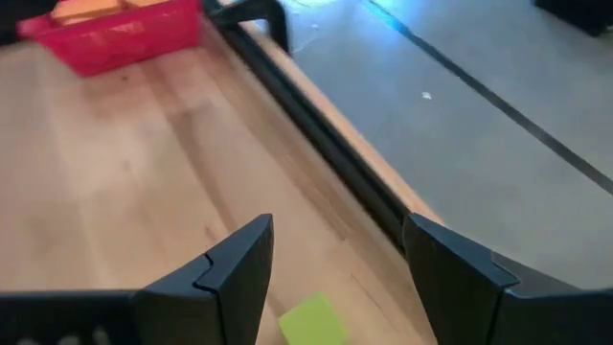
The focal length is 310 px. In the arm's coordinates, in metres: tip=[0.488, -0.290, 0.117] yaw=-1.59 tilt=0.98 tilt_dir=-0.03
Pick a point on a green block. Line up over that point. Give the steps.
Green block: pixel (313, 321)
Where the gripper would land: (326, 294)
Offset right in the picture ~ -0.008 m
Offset up in the picture ~ -0.014 m
Picture right, in the arm's axes = (cos(yaw), sin(yaw)) = (cos(-1.59), sin(-1.59)) = (-0.019, -1.000)
Picture up, in the arm's axes = (-sin(yaw), cos(yaw)) = (1.000, -0.019)
Move = offset right * picture right + offset up * picture up = -0.008 * (-0.019, -1.000) + (-0.014) * (1.000, -0.019) = (-0.014, 0.008) m
Target = tip + move = (0.488, -0.290) + (-0.014, 0.008) = (0.474, -0.282) m
Distance to move = sqrt((-0.014)**2 + 0.008**2) = 0.016 m
Lined up before moving (within 0.02 m)? 0.016 < 0.02, so yes
